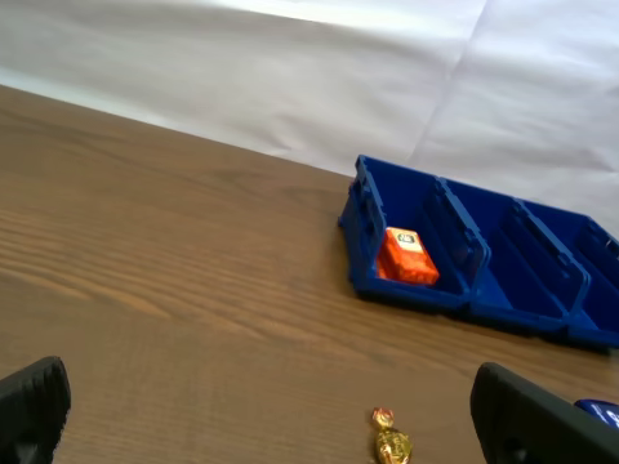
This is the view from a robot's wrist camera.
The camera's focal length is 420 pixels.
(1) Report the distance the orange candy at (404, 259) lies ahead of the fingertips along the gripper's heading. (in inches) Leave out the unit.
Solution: 10.7
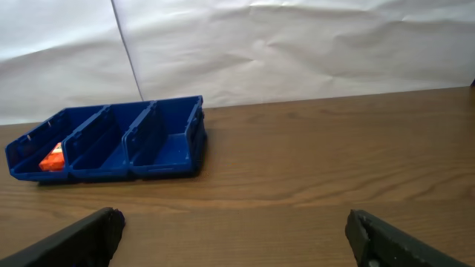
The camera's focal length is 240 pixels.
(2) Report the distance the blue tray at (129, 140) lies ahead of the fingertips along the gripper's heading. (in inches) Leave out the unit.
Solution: 9.8
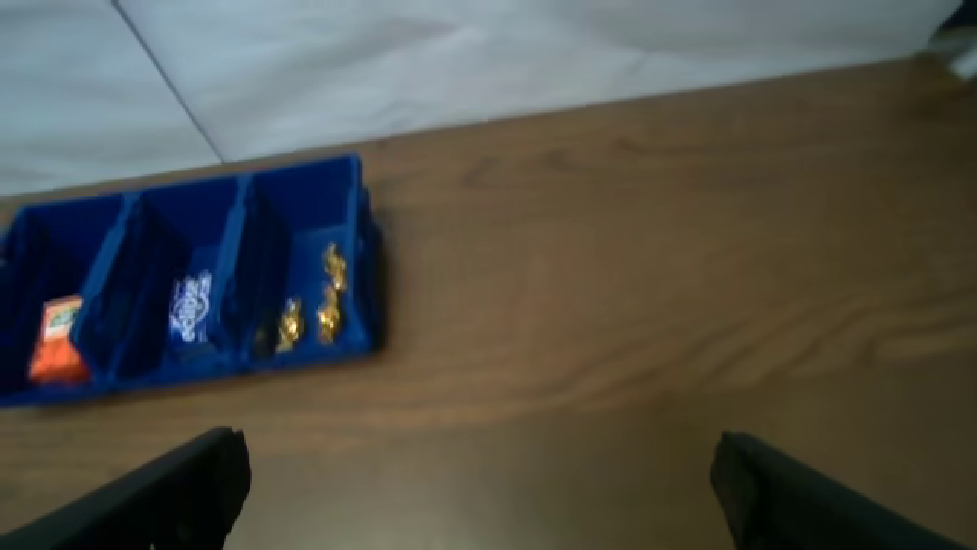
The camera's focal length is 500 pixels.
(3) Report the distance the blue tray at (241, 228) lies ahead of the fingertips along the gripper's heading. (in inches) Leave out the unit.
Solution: 11.1
